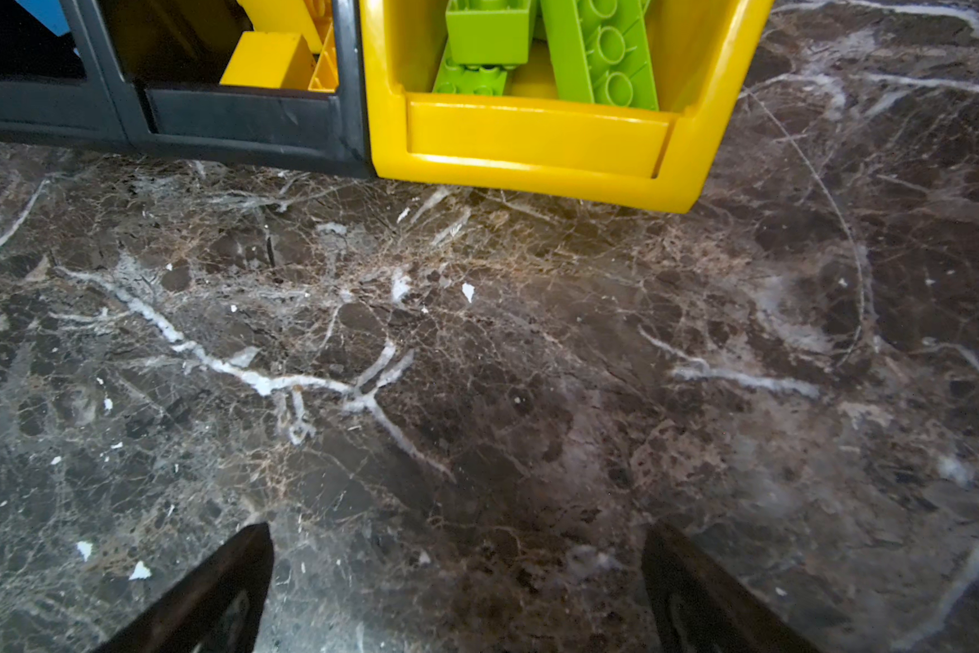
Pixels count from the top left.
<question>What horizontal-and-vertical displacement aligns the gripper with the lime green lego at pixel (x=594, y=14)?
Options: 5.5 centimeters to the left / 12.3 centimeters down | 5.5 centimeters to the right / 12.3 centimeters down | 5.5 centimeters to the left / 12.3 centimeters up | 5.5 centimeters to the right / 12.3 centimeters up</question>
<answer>5.5 centimeters to the right / 12.3 centimeters up</answer>
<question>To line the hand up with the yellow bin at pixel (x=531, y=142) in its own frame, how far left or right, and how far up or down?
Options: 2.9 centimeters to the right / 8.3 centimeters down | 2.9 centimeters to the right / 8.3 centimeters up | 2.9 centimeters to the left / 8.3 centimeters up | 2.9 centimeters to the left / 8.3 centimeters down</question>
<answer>2.9 centimeters to the right / 8.3 centimeters up</answer>
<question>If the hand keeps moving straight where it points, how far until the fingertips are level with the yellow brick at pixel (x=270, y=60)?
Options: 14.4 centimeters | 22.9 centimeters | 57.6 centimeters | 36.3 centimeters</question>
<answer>14.4 centimeters</answer>
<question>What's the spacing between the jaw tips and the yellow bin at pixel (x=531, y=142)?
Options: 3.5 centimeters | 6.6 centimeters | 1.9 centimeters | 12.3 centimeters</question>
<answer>12.3 centimeters</answer>
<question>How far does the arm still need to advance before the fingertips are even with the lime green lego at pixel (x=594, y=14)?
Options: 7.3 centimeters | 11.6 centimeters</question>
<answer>11.6 centimeters</answer>
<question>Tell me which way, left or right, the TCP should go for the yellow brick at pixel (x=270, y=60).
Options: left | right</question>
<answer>left</answer>
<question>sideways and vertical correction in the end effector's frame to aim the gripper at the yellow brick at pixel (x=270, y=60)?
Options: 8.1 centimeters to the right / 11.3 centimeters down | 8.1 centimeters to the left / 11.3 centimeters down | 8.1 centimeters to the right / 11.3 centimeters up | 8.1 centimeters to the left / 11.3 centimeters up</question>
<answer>8.1 centimeters to the left / 11.3 centimeters up</answer>
